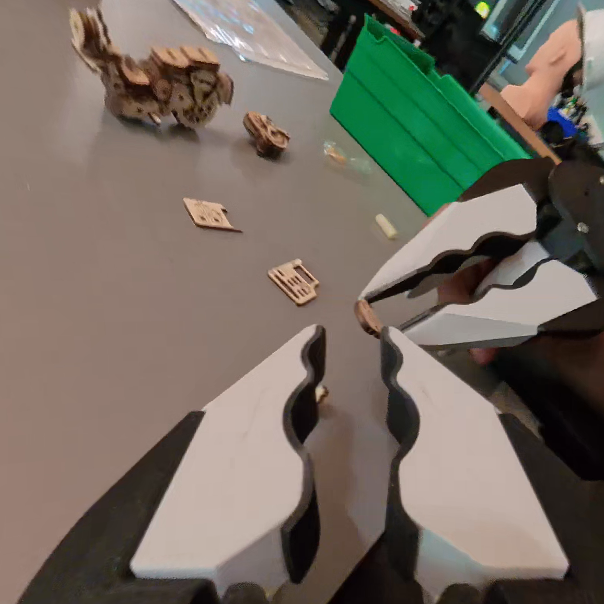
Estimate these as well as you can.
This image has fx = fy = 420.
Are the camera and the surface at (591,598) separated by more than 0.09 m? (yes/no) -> No
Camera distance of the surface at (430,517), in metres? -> Around 0.06 m
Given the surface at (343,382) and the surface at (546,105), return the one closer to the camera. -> The surface at (343,382)
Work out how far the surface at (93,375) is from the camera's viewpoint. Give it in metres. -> Around 0.17 m
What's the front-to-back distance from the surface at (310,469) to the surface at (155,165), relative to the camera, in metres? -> Around 0.22 m
